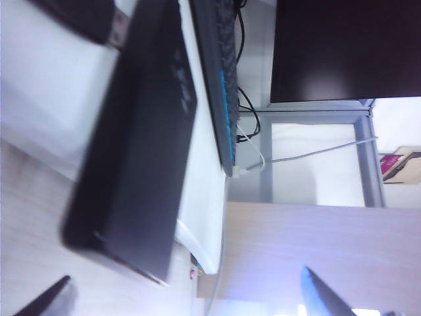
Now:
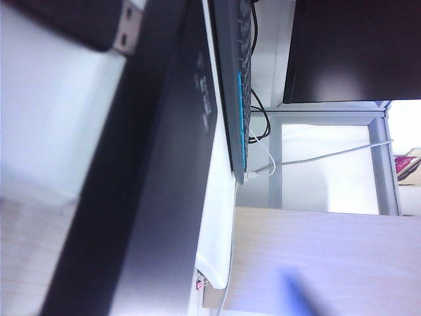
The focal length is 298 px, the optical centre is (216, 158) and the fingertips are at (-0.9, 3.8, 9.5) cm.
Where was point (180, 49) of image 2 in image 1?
[160, 43]
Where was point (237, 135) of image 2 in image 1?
[224, 128]
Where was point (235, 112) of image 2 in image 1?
[220, 106]
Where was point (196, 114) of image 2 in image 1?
[175, 99]
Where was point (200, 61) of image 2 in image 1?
[177, 55]
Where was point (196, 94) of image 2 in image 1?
[174, 82]
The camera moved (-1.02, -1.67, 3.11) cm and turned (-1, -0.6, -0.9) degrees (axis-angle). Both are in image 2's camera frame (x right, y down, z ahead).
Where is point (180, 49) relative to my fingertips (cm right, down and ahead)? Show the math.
Same point in image 1: (160, 43)
Lens distortion: small
Corrected for the turn = (160, 43) rotated by (1, 0.6, 0.9) degrees = (165, 36)
Disparity in x = 165 - 180 = -15 px
Pixels from centre = 165 - 216 = -51 px
Depth = (focal length * move right - pixels from centre * move ahead) / disparity = (298 * (-1.02) - (-51) * 3.11) / (-15) = (-303.96 - (-158.61)) / (-15) = -145.35 / (-15) = 9.7 cm
Right of the camera = (x - centre x) * depth / focal length = (180 - 216) * 9.7 / 298 = -1.2 cm
Down from the camera = (y - centre y) * depth / focal length = (49 - 158) * 9.7 / 298 = -3.5 cm
From the fingertips = (right, down, depth) - fingertips = (-1.2, -3.5, 9.7) - (-0.9, 3.8, 9.5) = (-0.3, -7.3, 0.2) cm
Is that point where the fingertips would close? no
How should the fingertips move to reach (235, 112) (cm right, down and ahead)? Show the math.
Same point in image 1: (220, 106)
Lens distortion: small
Corrected for the turn = (220, 106) rotated by (1, 0.6, 0.9) degrees = (224, 101)
Disparity in x = 224 - 235 = -11 px
Pixels from centre = 224 - 216 = 8 px
Depth = (focal length * move right - pixels from centre * move ahead) / disparity = (298 * (-1.02) - 8 * 3.11) / (-11) = (-303.96 - 24.88) / (-11) = -328.84 / (-11) = 29.9 cm
Right of the camera = (x - centre x) * depth / focal length = (235 - 216) * 29.9 / 298 = 1.9 cm
Down from the camera = (y - centre y) * depth / focal length = (112 - 158) * 29.9 / 298 = -4.6 cm
From the fingertips = (right, down, depth) - fingertips = (1.9, -4.6, 29.9) - (-0.9, 3.8, 9.5) = (2.8, -8.4, 20.4) cm
Is that point where the fingertips would close? no
